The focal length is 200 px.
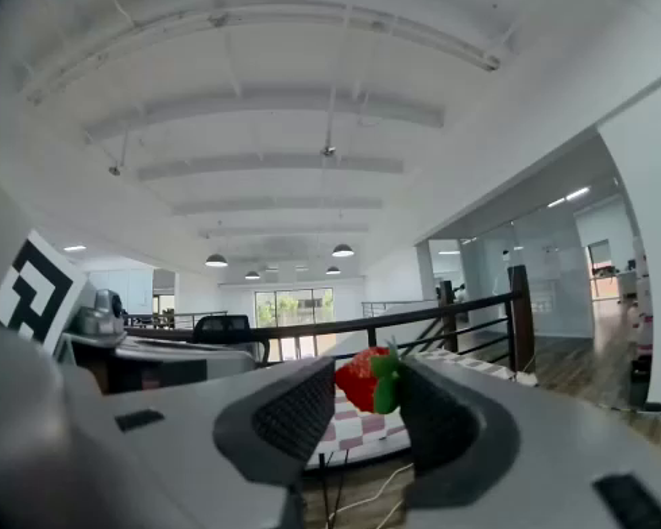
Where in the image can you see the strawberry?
(363, 379)

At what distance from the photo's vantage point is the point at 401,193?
162.46 inches

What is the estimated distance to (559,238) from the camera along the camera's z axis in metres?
2.098

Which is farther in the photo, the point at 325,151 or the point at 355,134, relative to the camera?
the point at 355,134

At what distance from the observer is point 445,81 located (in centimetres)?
172.1

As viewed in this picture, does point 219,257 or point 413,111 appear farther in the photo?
point 219,257

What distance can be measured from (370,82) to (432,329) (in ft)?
11.631

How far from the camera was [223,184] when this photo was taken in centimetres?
393.1

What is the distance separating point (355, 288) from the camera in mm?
6700

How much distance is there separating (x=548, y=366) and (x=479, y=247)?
11.020 ft

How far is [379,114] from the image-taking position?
2.274 meters

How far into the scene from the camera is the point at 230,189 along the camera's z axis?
13.599 feet

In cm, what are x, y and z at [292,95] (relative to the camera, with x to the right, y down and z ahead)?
(-58.4, -214.3, 216.4)

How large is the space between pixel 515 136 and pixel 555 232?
2355 mm

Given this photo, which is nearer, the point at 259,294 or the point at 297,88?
the point at 297,88

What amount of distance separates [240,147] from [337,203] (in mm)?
2547

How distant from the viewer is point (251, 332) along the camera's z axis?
1.200 meters

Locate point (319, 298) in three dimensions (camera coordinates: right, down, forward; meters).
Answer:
(-0.373, 1.085, 6.458)
